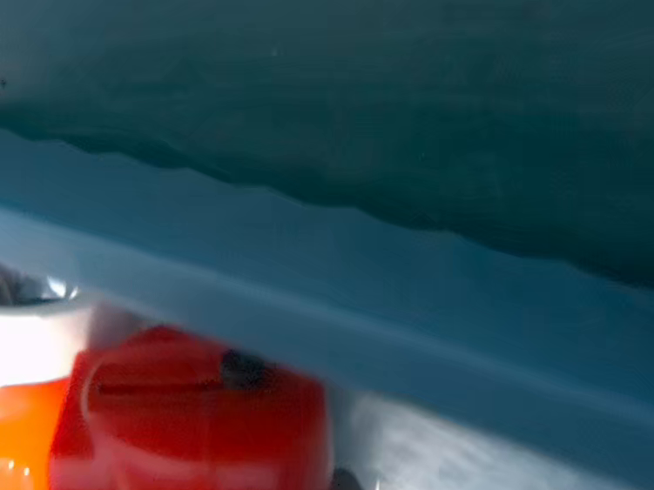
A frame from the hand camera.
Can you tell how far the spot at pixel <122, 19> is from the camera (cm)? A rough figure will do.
11cm.
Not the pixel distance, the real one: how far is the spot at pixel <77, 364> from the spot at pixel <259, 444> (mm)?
29mm.
